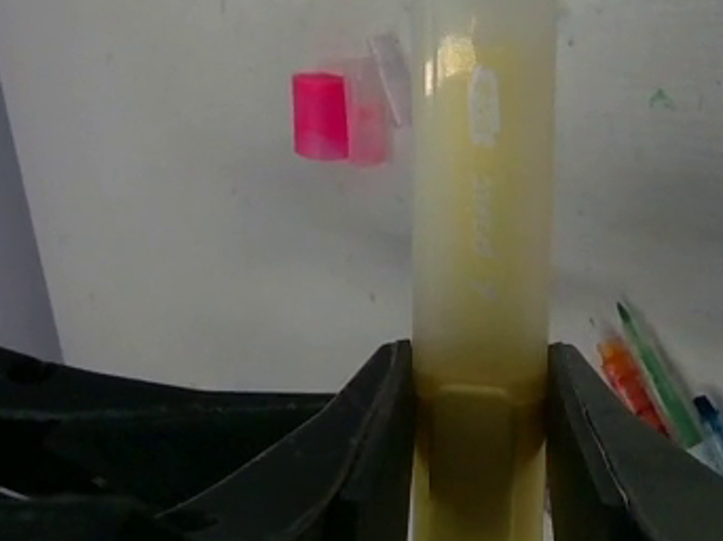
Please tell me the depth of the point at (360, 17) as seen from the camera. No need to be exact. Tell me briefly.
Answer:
It's 299 mm away.
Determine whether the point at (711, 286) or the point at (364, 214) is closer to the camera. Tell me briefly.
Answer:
It looks like the point at (711, 286) is nearer.
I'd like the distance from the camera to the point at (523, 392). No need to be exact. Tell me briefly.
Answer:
Roughly 136 mm from the viewpoint.
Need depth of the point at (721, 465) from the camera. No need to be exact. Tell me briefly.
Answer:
It's about 226 mm away.
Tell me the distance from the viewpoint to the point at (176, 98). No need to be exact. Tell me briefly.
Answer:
Approximately 419 mm.
